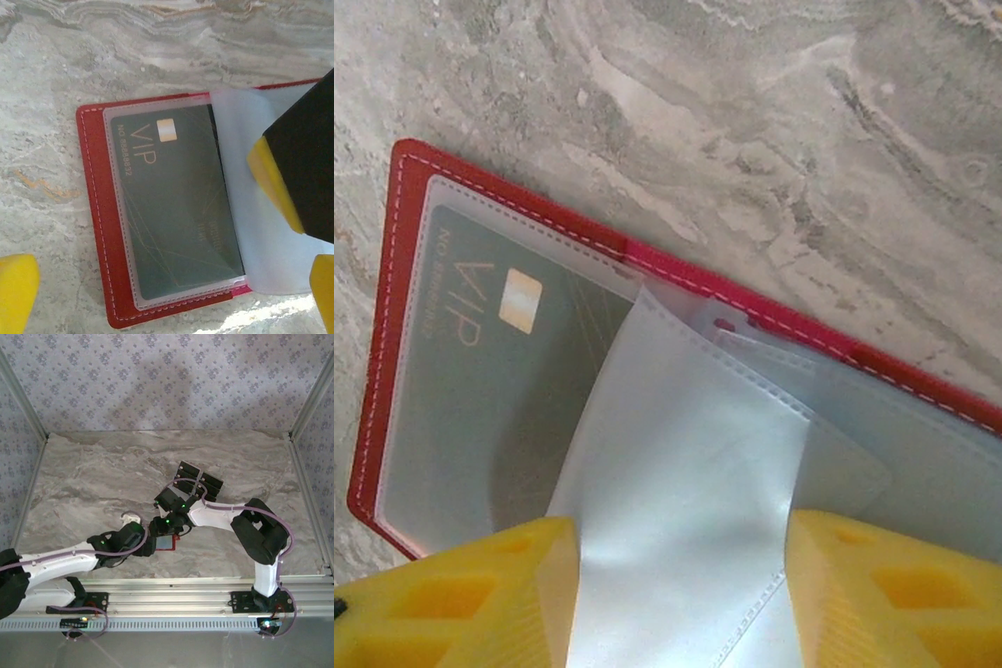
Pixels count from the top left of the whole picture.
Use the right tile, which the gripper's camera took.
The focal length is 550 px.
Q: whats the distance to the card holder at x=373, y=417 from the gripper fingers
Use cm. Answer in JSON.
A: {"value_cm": 9.5}
